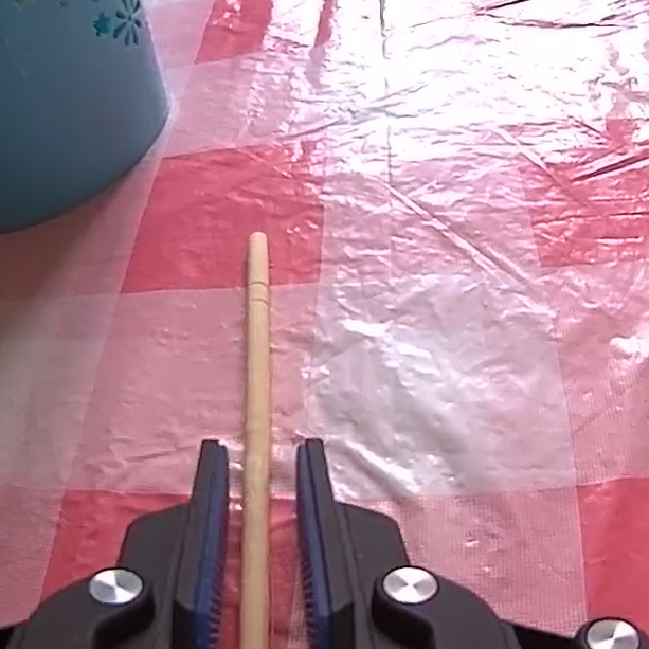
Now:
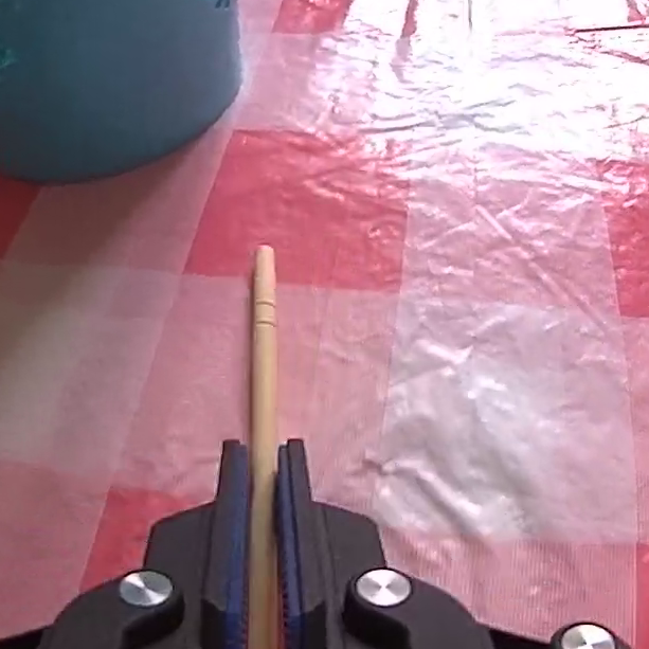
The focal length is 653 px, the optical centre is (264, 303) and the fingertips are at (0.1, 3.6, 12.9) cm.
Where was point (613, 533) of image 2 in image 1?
[549, 478]
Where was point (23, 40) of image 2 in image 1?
out of view
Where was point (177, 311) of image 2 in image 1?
[116, 328]
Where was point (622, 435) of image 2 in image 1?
[550, 382]
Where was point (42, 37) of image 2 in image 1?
out of view
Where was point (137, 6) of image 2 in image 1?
[47, 57]
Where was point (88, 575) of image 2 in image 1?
[49, 574]
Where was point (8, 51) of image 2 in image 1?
out of view
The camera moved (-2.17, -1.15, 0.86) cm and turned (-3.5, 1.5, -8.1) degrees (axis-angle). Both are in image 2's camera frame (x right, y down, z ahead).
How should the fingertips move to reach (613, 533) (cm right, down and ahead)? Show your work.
Match in image 1: (549, 478)
Lens distortion: too large to triangulate
Depth by eye ≈ 11.2 cm
Right of the camera ≈ 7.0 cm
Down from the camera ≈ 4.6 cm
Offset = (right, down, depth) - fingertips = (7.0, 4.6, 11.2) - (0.1, 3.6, 12.9) = (6.9, 1.0, -1.7) cm
Between the fingers? no
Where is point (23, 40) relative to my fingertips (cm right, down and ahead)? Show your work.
Match in image 1: out of view, so can't triangulate
Depth by eye ≈ 14.5 cm
Right of the camera ≈ -6.0 cm
Down from the camera ≈ -6.5 cm
Offset = (right, down, depth) - fingertips = (-6.0, -6.5, 14.5) - (0.1, 3.6, 12.9) = (-6.1, -10.1, 1.6) cm
Between the fingers? no
